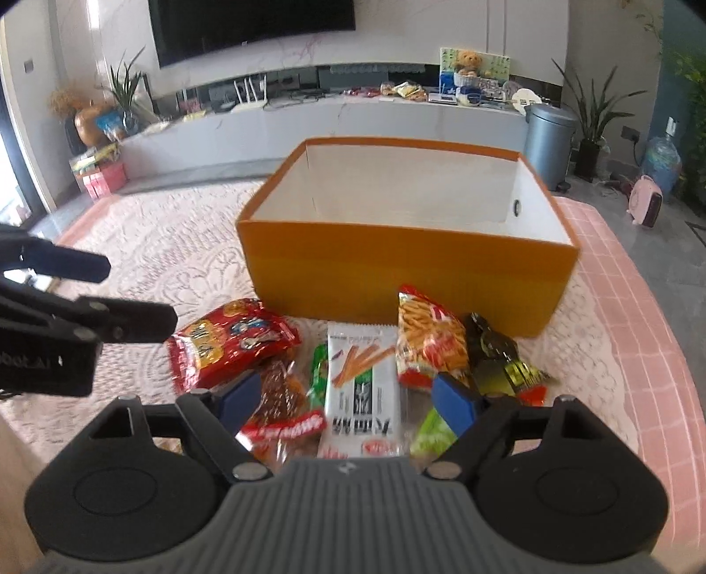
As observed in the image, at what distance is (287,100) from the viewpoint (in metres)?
1.554

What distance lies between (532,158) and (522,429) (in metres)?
1.655

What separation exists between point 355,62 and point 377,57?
0.122m

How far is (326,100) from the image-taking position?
59.10 inches

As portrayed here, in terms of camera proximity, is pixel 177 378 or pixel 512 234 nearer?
pixel 177 378

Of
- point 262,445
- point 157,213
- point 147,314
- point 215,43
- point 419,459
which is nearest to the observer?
point 147,314

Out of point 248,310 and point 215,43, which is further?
point 215,43

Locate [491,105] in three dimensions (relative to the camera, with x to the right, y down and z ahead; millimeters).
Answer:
(726, -974, 1369)

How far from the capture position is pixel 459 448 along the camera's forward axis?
0.065 meters

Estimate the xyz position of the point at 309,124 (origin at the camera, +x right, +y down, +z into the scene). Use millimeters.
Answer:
(-205, -890, 1538)

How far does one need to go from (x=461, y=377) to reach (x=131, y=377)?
1.062 ft

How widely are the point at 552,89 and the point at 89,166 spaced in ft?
9.551

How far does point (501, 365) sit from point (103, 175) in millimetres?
2360

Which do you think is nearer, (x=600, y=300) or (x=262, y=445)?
(x=262, y=445)

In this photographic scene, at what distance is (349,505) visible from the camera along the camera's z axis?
4.9 cm

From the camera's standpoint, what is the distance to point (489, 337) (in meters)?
0.256

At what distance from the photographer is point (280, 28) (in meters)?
1.270

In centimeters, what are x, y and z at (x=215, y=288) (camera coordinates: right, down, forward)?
(-16.1, -1.1, 37.8)

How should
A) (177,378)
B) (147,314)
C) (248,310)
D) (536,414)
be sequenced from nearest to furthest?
(536,414), (147,314), (177,378), (248,310)

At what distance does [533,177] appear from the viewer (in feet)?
1.044

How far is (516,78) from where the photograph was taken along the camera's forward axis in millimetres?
1366

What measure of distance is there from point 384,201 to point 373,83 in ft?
5.174

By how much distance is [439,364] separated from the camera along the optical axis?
23.2 cm
